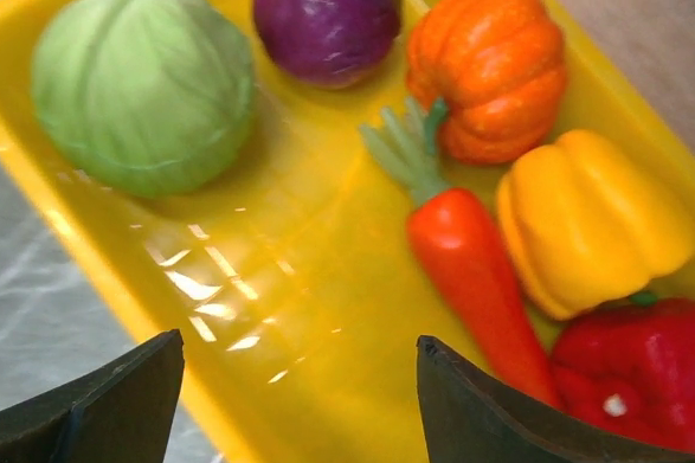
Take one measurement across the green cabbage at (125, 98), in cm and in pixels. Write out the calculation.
Actual size ≈ 9.5 cm
Opposite edges: (31, 98), (253, 98)
Size in the image = 253 - 31 = 222 px
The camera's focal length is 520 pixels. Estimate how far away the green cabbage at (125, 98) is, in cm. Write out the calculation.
Distance from the camera = focal length · actual size / size in the image = 520 · 9.5 / 222 = 22.3 cm
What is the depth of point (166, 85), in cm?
20.5
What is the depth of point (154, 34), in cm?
20.4
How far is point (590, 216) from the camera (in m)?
0.22
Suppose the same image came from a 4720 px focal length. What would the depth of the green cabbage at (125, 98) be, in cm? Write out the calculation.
Distance from the camera = focal length · actual size / size in the image = 4720 · 9.5 / 222 = 202.0 cm
